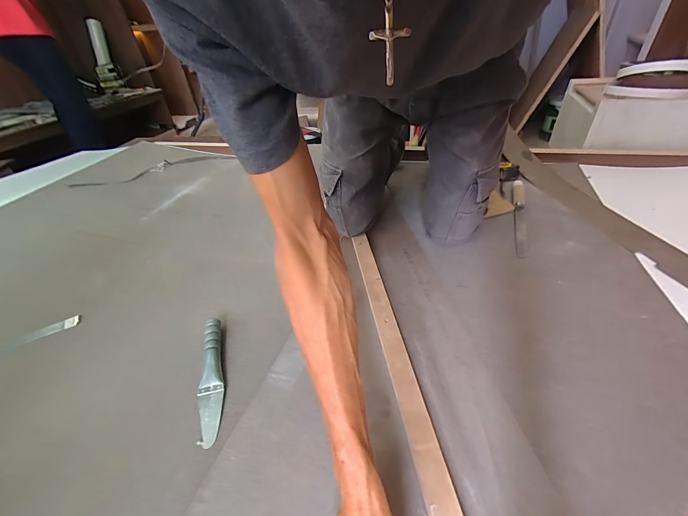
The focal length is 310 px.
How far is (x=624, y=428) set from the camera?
379 mm

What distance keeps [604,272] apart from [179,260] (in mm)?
927

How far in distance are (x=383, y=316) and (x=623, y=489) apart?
34.3 cm

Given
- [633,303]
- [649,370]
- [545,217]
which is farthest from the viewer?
[545,217]

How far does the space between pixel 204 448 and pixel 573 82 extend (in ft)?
5.18

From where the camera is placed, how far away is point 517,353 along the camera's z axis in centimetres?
47.0

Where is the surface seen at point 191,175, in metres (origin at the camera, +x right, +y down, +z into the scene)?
(-0.563, -0.304, 1.127)

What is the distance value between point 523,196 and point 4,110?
2679mm

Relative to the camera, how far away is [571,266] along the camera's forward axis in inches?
24.37

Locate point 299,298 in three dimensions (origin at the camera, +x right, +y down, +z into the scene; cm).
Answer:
(-4.5, 4.1, 30.7)

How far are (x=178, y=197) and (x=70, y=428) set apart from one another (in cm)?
72.3

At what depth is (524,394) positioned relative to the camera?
42.1 centimetres

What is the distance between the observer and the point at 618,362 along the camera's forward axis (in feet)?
1.46

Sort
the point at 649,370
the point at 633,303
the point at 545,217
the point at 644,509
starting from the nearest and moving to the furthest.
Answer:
1. the point at 644,509
2. the point at 649,370
3. the point at 633,303
4. the point at 545,217

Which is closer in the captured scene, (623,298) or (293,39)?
(293,39)

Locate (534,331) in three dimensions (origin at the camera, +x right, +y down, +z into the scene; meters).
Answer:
(0.307, 0.119, 0.494)

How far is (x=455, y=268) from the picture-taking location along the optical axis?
2.093 feet

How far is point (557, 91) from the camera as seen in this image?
5.968 ft

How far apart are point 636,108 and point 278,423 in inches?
50.39

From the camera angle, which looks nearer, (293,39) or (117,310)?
(293,39)

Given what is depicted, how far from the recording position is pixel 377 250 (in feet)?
2.27

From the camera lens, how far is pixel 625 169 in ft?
2.89

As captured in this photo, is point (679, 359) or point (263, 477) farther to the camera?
point (679, 359)
